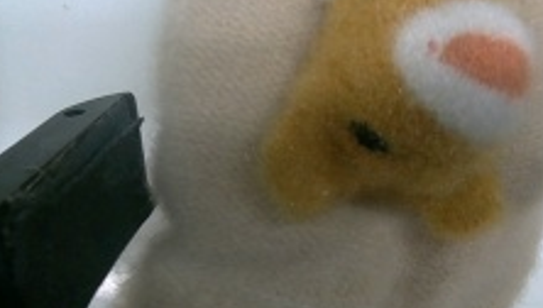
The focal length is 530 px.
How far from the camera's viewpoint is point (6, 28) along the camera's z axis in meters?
0.127

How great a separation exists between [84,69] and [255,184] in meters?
0.074

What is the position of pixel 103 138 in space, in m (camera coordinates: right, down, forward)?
(-0.025, -0.003, 0.084)

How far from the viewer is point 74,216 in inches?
2.92

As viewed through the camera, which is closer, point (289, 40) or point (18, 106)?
point (289, 40)

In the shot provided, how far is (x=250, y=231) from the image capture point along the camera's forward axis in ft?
0.245

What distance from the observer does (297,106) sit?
0.069 m

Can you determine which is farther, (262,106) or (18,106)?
(18,106)

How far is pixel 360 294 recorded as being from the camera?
75 millimetres

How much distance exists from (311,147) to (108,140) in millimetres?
34

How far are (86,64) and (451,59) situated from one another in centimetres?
9.1

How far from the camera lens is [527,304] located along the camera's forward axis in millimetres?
141

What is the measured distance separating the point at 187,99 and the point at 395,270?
1.48 inches

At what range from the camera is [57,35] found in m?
0.128

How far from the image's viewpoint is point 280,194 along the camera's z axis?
7.2 centimetres

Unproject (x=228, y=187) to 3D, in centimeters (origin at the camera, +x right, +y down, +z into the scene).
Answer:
(-0.6, 0.4, 7.4)
